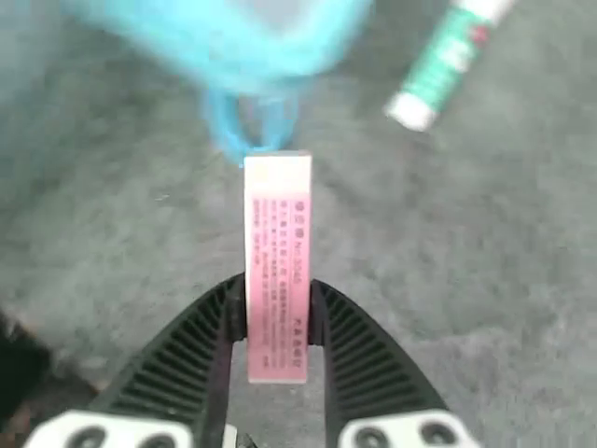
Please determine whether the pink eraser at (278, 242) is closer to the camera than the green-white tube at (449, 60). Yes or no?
Yes.
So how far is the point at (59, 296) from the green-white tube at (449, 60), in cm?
Around 25.4 centimeters, point to point.
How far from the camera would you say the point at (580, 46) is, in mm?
About 230 millimeters.
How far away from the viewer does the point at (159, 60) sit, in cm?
It's roughly 21.7 centimeters from the lens.
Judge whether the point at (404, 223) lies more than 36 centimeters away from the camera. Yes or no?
No.
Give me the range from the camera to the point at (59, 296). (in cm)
Close to 25.0 centimeters.
